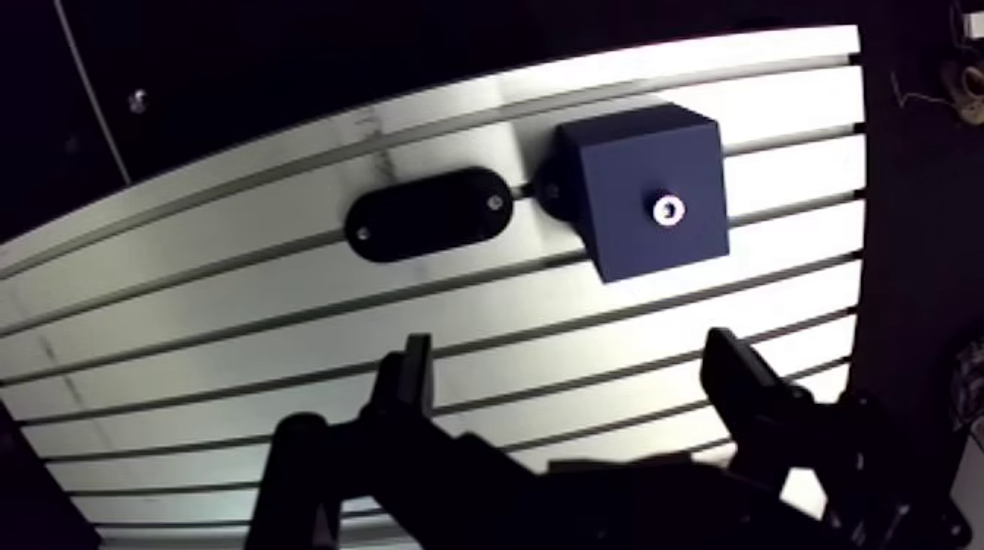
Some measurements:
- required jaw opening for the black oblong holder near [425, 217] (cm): 4
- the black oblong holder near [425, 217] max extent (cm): 10
